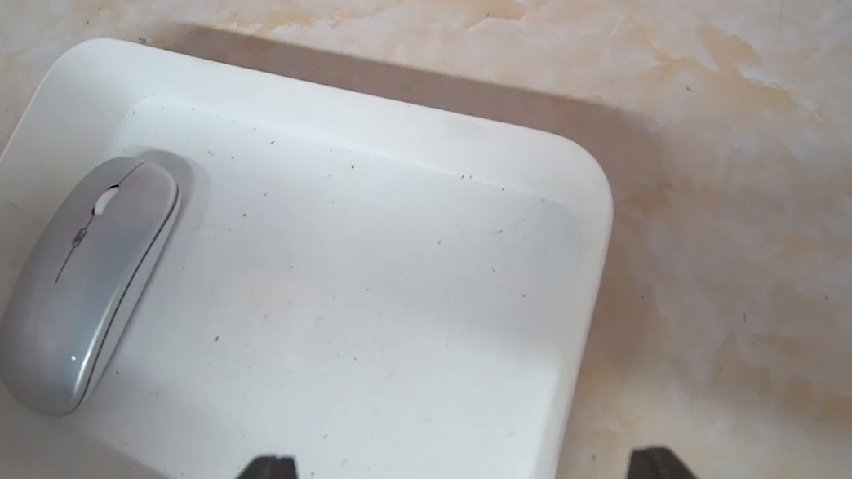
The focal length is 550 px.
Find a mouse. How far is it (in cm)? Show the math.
Pixel: (92, 260)
Endpoints: (28, 255), (134, 306)
Apparent span = √((134 - 28)² + (306 - 255)²) = 118 px
Actual span ≈ 5.4 cm
Depth = focal length × actual span / apparent span = 550 × 5.4 / 118 = 25.2 cm
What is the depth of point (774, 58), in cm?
23.6
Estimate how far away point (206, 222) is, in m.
0.266
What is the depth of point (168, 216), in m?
0.259
